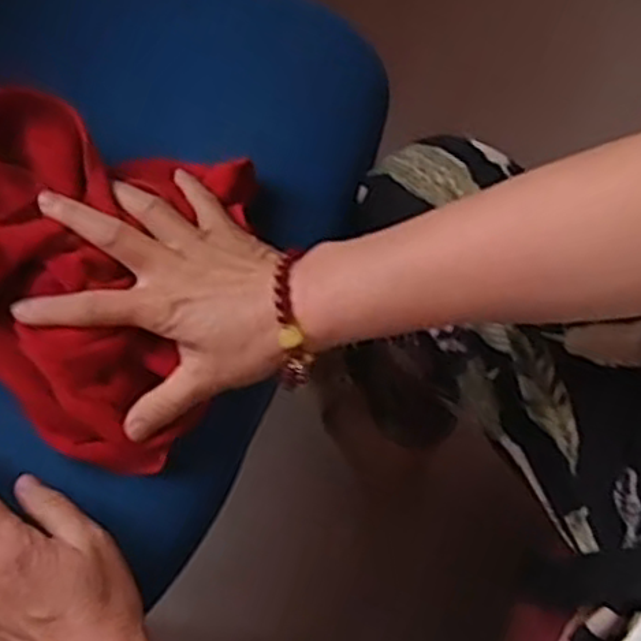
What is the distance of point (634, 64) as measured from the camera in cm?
203.7

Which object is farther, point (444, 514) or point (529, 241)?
point (444, 514)

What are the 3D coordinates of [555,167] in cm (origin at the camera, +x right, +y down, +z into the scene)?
(10.2, -6.6, 38.4)

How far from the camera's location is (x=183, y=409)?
1.512ft

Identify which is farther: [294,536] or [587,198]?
[294,536]

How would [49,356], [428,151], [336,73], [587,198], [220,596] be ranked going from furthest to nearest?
[220,596], [336,73], [428,151], [49,356], [587,198]

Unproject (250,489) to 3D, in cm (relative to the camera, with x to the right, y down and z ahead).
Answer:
(-8.1, 19.6, 96.0)

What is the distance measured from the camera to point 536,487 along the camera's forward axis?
536 millimetres

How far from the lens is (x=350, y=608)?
953 millimetres

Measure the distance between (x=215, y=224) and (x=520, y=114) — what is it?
177.9cm

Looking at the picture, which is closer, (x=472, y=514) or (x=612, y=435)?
(x=612, y=435)

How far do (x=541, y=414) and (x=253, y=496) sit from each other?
1.708 ft

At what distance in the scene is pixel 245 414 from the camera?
0.513 m

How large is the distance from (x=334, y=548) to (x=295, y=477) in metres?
0.093

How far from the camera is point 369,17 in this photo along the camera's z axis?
198.2 centimetres

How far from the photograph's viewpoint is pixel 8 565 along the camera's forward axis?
402mm

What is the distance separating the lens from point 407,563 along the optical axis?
986mm

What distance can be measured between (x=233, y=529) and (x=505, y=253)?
0.643 meters

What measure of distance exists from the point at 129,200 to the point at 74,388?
114 mm

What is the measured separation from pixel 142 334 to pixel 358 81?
0.269m

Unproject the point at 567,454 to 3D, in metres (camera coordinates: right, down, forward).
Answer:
(0.143, 0.079, 0.501)

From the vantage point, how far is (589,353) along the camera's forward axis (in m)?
0.484

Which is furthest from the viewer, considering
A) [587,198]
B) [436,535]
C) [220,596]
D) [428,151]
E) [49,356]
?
[436,535]
